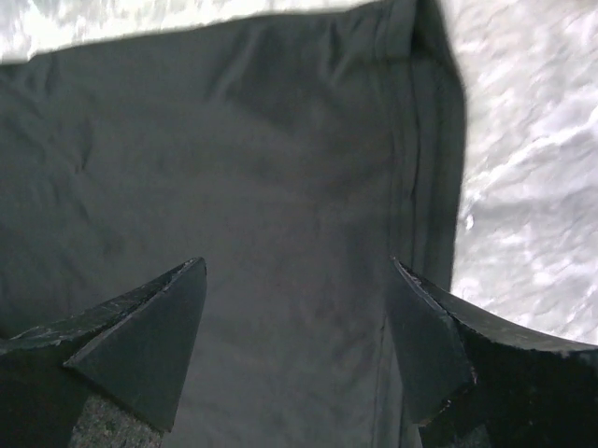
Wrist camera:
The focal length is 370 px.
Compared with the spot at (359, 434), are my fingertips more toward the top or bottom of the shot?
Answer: Top.
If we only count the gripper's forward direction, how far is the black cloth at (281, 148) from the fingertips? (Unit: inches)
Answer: 3.9 in.
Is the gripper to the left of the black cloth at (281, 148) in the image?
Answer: No.
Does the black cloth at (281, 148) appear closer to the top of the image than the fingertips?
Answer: Yes.
